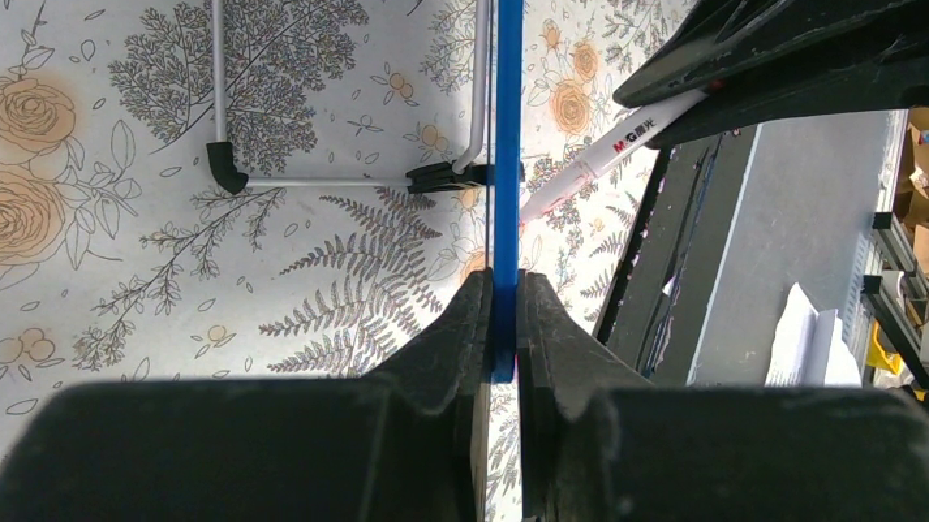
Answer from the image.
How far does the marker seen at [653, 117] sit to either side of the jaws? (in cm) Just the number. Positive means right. 4.4
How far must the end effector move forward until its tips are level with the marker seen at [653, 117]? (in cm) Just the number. 5.5
